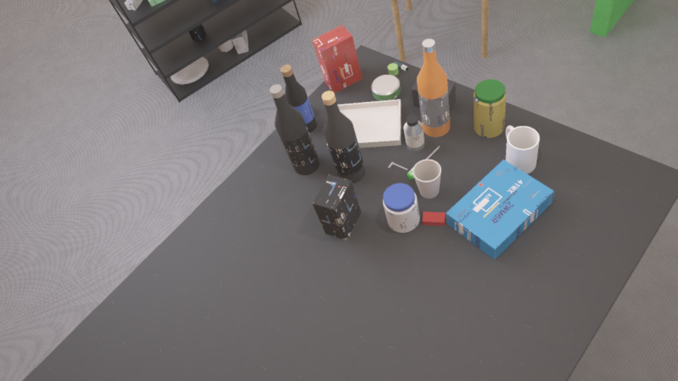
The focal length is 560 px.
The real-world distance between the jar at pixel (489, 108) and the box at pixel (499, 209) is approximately 0.27 meters.
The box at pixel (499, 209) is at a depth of 1.31 meters.
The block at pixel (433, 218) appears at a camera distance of 1.37 meters.
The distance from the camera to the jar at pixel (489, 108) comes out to 1.40 meters.
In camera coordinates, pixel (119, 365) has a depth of 1.34 meters.
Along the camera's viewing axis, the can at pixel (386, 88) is 1.64 meters out.
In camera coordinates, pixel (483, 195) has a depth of 1.34 meters.
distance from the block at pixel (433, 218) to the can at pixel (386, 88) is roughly 0.47 meters
